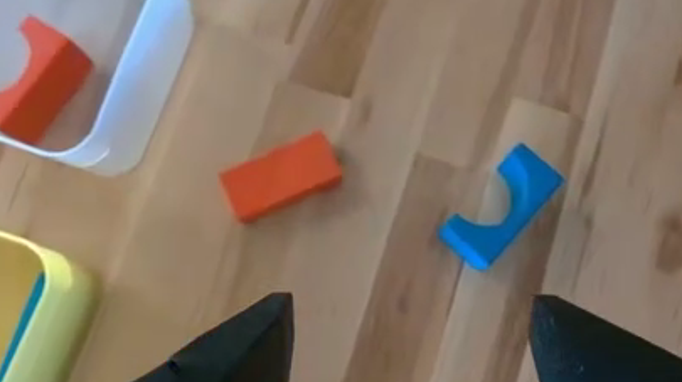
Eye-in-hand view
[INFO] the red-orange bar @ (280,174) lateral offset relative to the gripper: Left by 60 mm
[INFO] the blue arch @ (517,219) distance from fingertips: 176 mm
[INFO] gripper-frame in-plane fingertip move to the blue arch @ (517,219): Right by 61 mm / down by 34 mm
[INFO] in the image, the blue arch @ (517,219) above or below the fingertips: Above
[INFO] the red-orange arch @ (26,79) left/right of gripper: Left
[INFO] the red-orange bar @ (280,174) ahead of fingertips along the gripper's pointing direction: 186 mm
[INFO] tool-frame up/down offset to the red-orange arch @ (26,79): Up by 32 mm
